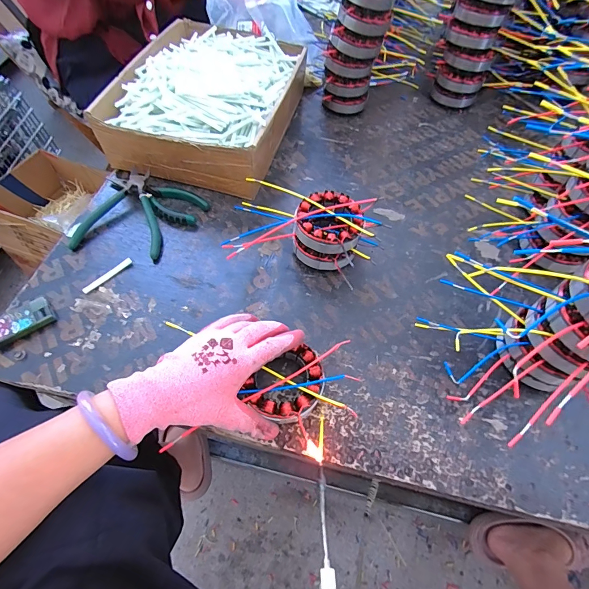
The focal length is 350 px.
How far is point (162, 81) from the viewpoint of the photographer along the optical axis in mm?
490

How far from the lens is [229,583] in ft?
2.404

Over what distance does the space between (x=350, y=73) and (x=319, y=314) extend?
0.436 metres

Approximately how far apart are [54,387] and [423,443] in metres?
0.390

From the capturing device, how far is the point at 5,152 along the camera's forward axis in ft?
3.378

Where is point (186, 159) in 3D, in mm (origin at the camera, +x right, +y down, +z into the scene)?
(-150, -188, 491)

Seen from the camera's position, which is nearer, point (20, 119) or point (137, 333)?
point (137, 333)

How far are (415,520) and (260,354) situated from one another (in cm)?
71.3

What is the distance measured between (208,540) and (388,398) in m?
0.643

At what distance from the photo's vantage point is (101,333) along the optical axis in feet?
1.332

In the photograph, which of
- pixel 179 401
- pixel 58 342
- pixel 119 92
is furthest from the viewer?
pixel 119 92

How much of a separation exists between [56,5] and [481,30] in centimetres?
84.5

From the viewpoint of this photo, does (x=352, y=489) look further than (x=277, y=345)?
Yes

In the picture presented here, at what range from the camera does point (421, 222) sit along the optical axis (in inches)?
20.89

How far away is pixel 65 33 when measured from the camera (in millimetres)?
768

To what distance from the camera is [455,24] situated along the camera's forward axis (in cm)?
61.3

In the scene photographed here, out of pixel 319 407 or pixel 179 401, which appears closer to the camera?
pixel 179 401

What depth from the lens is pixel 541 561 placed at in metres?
0.547

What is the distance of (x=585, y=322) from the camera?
289 millimetres

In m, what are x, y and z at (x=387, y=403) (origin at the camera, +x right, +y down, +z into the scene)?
(0.101, 0.118, 0.382)

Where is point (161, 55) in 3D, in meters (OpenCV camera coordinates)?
(-0.212, -0.383, 0.564)

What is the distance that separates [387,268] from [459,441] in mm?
223

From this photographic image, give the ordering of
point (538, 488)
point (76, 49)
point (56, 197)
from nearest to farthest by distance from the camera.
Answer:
1. point (538, 488)
2. point (76, 49)
3. point (56, 197)
